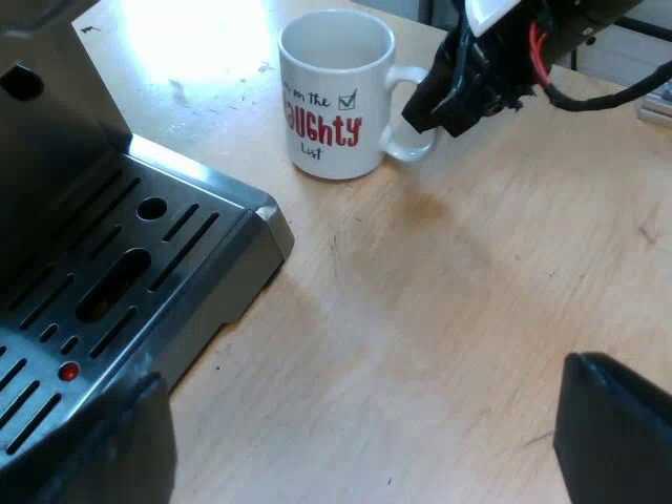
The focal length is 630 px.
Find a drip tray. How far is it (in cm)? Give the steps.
Position in the image: (148, 259)
Opposite edges: (31, 243), (175, 382)
Apparent size = √((175 − 31)² + (382 − 243)²) = 200 px
Physical size ≈ 12.5 cm
Depth = focal length × physical size / apparent size = 630 × 12.5 / 200 = 39.4 cm
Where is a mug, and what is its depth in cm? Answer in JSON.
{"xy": [339, 70], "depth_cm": 39.7}
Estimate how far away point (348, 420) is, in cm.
38.4
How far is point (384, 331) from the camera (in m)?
0.418
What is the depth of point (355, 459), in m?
0.371
